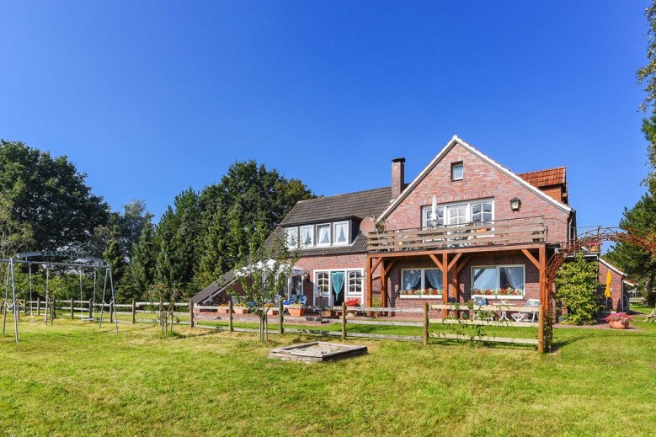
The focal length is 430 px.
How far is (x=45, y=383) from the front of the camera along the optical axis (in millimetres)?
8852

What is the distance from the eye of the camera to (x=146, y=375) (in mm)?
9305

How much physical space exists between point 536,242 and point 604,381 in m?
10.2

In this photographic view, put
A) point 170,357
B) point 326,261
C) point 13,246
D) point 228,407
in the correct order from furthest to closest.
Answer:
point 13,246 → point 326,261 → point 170,357 → point 228,407

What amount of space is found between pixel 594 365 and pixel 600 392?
6.87 ft

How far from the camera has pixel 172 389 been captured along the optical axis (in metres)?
8.25

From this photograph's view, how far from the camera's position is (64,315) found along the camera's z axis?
83.8 feet

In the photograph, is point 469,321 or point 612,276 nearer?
point 469,321

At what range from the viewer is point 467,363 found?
976 centimetres

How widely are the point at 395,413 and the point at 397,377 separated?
2040mm

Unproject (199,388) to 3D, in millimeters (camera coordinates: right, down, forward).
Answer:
(-2478, 3271, 8273)

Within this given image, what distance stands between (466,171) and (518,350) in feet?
39.3

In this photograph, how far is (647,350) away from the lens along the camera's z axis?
10.8 metres

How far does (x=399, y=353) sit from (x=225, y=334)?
23.0 feet

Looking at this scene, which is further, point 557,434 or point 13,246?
point 13,246

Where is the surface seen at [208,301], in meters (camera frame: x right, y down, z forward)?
(-7.55, 5.26, 27.16)

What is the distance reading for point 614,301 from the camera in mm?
28047

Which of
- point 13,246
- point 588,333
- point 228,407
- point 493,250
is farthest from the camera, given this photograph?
point 13,246

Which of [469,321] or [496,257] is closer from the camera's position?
[469,321]

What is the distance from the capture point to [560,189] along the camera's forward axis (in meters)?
20.7

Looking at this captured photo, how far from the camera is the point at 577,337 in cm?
1288

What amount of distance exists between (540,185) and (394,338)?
12841 mm

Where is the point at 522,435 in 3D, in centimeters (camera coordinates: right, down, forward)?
(270, 302, 598)
